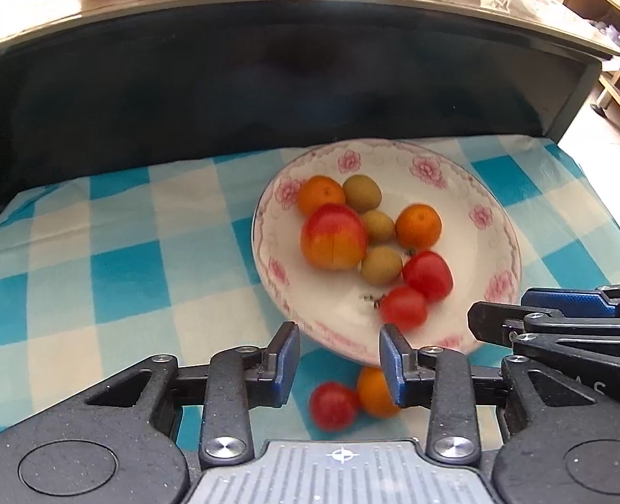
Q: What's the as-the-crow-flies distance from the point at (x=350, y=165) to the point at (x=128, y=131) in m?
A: Around 0.177 meters, point to point.
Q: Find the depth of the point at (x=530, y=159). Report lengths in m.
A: Roughly 0.346 meters.
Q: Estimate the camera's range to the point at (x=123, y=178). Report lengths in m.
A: Roughly 0.296 meters.
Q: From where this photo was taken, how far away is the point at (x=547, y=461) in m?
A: It's 0.050 meters away.
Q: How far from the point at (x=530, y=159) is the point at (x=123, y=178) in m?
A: I'd say 0.387 meters.
